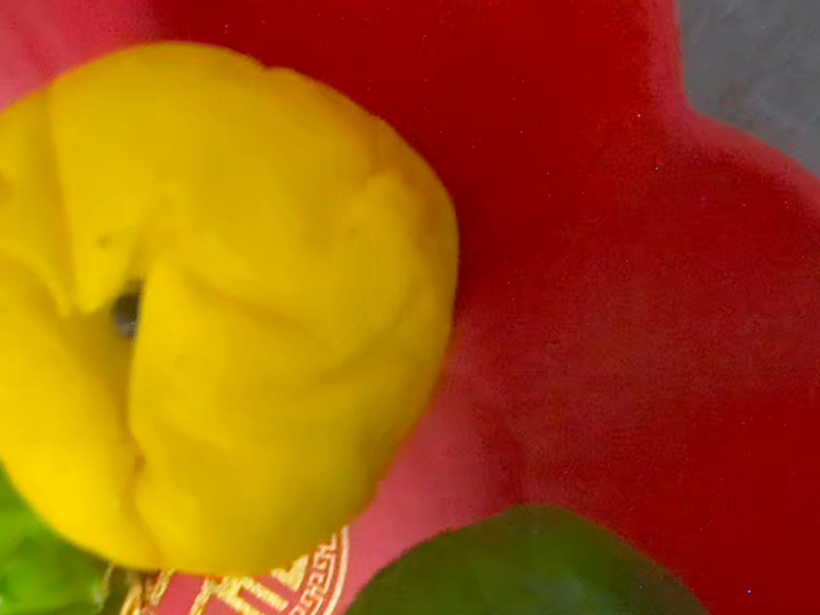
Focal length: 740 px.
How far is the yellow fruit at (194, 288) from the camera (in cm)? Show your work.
Real size ≈ 5.9 cm
Edges: (102, 555), (270, 69)
Size in the image = √((270 - 102)² + (555 - 69)²) = 514 px
Distance from the camera = focal length × real size / size in the image = 740 × 5.9 / 514 = 8.5 cm
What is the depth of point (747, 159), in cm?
8.9
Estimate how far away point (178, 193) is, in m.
0.081
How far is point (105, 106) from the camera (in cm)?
8.3
